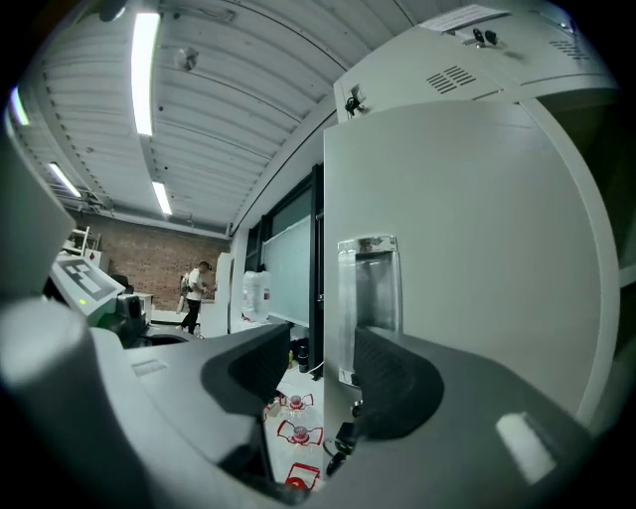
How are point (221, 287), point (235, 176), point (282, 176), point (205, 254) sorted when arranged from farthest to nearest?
point (205, 254)
point (221, 287)
point (235, 176)
point (282, 176)

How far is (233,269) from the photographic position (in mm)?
3244

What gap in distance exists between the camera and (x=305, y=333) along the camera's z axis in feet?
5.006

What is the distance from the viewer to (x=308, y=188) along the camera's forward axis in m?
1.986

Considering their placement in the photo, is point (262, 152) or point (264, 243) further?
point (264, 243)

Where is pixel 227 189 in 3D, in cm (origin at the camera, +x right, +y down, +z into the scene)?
(-175.0, -118.6, 243.4)

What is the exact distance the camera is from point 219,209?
310.8 centimetres

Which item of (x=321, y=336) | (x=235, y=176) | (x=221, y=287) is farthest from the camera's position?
(x=221, y=287)

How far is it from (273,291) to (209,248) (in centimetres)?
301.5

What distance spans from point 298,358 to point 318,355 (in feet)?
0.669

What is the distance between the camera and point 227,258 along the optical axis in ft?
10.767

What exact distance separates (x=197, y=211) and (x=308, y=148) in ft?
10.910

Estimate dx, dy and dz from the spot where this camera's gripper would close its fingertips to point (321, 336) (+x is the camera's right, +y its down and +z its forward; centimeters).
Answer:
(1.7, 69.3, 112.6)

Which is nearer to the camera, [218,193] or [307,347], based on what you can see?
[307,347]

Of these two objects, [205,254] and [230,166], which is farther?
[205,254]

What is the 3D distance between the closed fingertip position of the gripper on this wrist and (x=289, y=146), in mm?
1989

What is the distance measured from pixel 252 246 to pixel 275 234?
1.094 m

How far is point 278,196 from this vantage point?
2.332m

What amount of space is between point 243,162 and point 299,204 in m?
1.052

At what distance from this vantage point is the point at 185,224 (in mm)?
3182

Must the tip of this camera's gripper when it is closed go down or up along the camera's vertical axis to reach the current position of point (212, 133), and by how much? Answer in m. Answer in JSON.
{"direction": "up", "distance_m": 1.488}

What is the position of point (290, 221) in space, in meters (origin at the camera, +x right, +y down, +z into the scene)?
(-0.451, -0.477, 2.229)

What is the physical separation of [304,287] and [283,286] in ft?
1.626

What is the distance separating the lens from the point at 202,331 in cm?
256.6

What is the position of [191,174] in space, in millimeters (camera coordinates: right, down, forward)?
(-2146, -1300, 1872)

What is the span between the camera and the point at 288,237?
2.075 m
